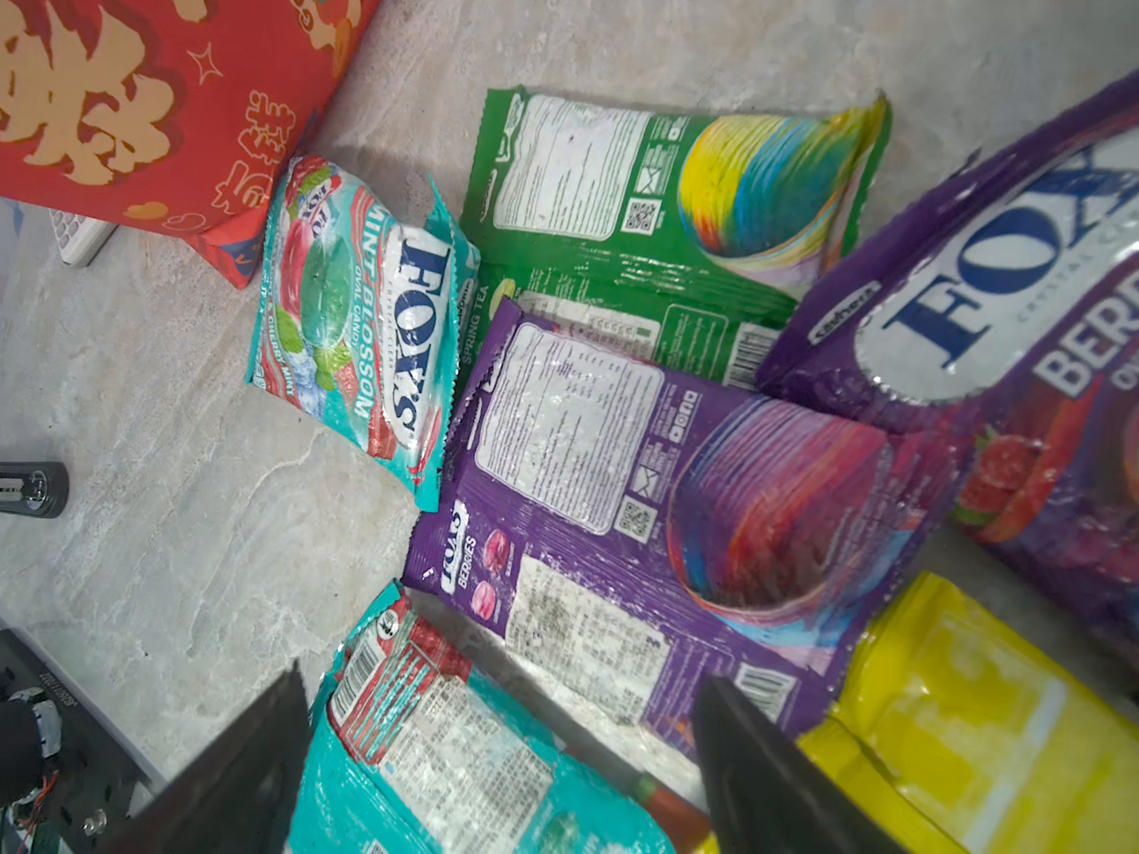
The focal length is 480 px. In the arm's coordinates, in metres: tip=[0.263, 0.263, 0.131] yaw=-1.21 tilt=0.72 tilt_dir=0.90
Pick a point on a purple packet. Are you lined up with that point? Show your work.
Purple packet: at (678, 529)
Where the gripper would land if it went straight down: (594, 608)
Offset right in the picture ≈ 0.030 m
Offset up in the picture ≈ 0.027 m
Picture right, in the arm's axes = (cos(yaw), sin(yaw)) = (cos(-1.21), sin(-1.21)) = (0.353, -0.936)
Picture up, in the arm's axes = (-sin(yaw), cos(yaw)) = (0.936, 0.353)
Move = offset right · picture right + offset up · picture up = 0.030 · (0.353, -0.936) + 0.027 · (0.936, 0.353) = (0.036, -0.019) m
Goal = tip + move = (0.263, 0.263) + (0.036, -0.019) = (0.299, 0.244) m
Distance to move = √(0.036² + (-0.019)²) = 0.041 m
Lined up (within 0.02 m)? 0.041 ≥ 0.02, so no
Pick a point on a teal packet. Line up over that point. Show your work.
Teal packet: at (365, 282)
Where the gripper would land if it went straight down: (594, 608)
Offset right in the picture ≈ -0.094 m
Offset up in the picture ≈ 0.124 m
Picture right, in the arm's axes = (cos(yaw), sin(yaw)) = (cos(-1.21), sin(-1.21)) = (0.353, -0.936)
Picture up, in the arm's axes = (-sin(yaw), cos(yaw)) = (0.936, 0.353)
Move = offset right · picture right + offset up · picture up = -0.094 · (0.353, -0.936) + 0.124 · (0.936, 0.353) = (0.083, 0.132) m
Goal = tip + move = (0.263, 0.263) + (0.083, 0.132) = (0.346, 0.395) m
Distance to move = √(0.083² + 0.132²) = 0.156 m
Lined up to begin with (within 0.02 m)? 0.156 ≥ 0.02, so no
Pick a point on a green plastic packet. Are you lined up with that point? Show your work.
Green plastic packet: at (655, 229)
Where the gripper would land if it went straight down: (594, 608)
Offset right in the picture ≈ 0.026 m
Offset up in the picture ≈ 0.127 m
Picture right, in the arm's axes = (cos(yaw), sin(yaw)) = (cos(-1.21), sin(-1.21)) = (0.353, -0.936)
Picture up, in the arm's axes = (-sin(yaw), cos(yaw)) = (0.936, 0.353)
Move = offset right · picture right + offset up · picture up = 0.026 · (0.353, -0.936) + 0.127 · (0.936, 0.353) = (0.128, 0.020) m
Goal = tip + move = (0.263, 0.263) + (0.128, 0.020) = (0.391, 0.283) m
Distance to move = √(0.128² + 0.020²) = 0.130 m
Lined up (within 0.02 m)? 0.130 ≥ 0.02, so no
